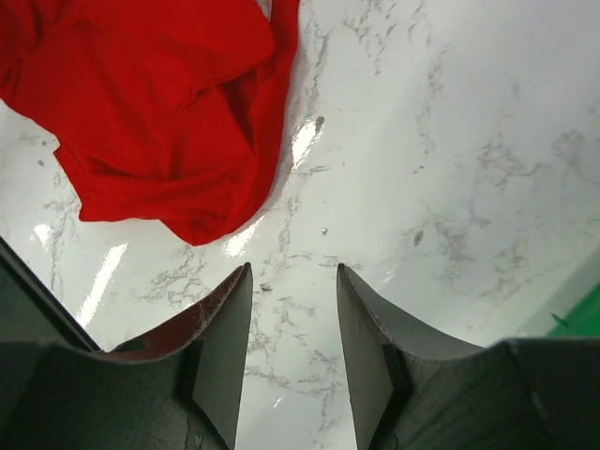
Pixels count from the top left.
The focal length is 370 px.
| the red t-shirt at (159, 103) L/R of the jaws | left |
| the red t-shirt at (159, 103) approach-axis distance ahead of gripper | 24.9 cm |
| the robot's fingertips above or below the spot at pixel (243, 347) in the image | above |
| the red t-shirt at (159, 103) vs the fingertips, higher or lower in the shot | higher |
